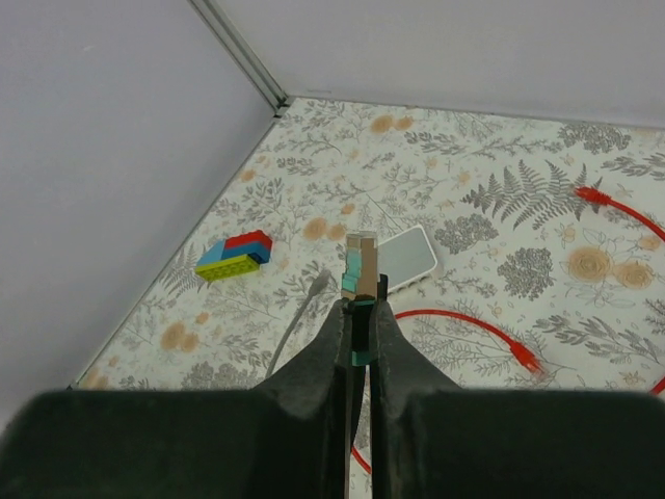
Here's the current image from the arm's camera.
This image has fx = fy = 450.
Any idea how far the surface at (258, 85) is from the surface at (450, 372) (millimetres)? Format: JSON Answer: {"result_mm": 687}
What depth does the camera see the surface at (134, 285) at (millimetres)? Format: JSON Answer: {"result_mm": 843}
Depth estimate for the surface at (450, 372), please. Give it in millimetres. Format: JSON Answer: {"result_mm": 445}
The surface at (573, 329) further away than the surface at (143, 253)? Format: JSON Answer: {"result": false}
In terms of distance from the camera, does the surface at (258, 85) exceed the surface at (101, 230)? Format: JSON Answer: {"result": true}
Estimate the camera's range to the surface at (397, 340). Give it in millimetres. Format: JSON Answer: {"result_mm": 106}
